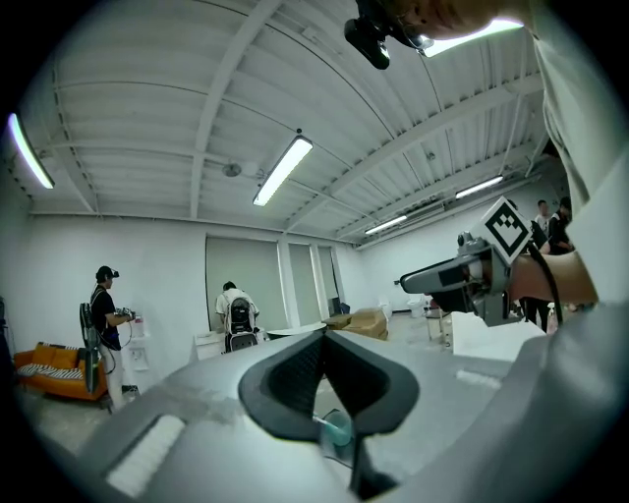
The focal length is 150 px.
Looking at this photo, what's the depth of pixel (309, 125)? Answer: About 122.7 cm from the camera.
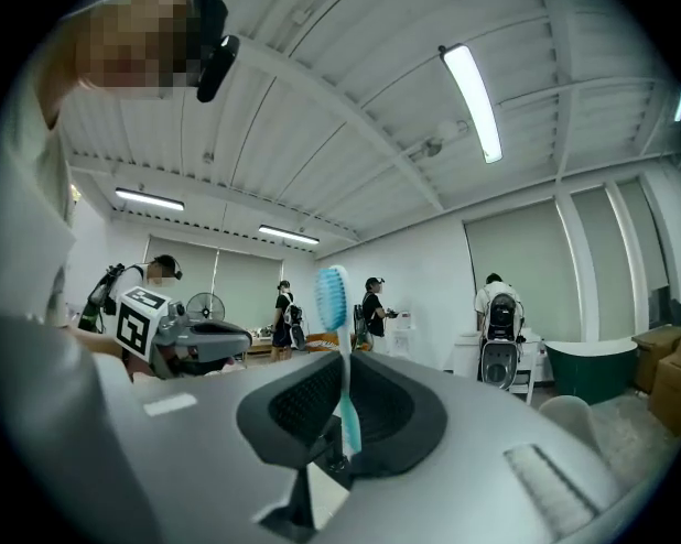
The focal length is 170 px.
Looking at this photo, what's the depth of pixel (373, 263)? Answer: About 344.4 cm from the camera.
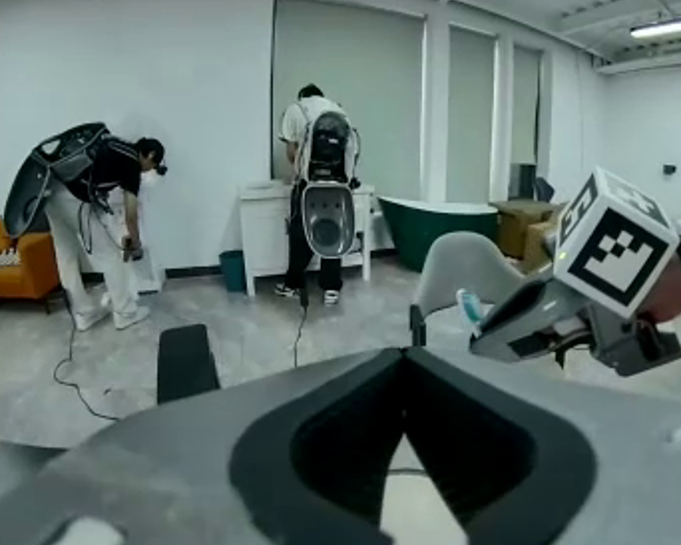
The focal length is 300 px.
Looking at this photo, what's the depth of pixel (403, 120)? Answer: About 261.6 cm from the camera.
